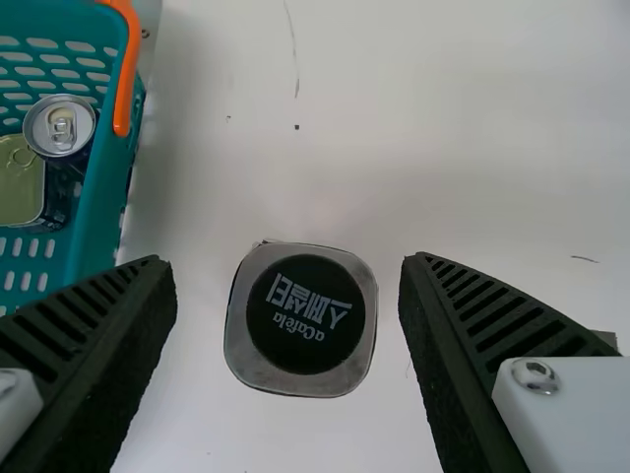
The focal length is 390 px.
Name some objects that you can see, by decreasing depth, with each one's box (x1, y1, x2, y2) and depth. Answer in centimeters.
1. rectangular food tin: [0, 134, 76, 233]; 38.7 cm
2. teal plastic basket: [0, 0, 145, 315]; 33.5 cm
3. beverage can: [23, 94, 97, 177]; 29.7 cm

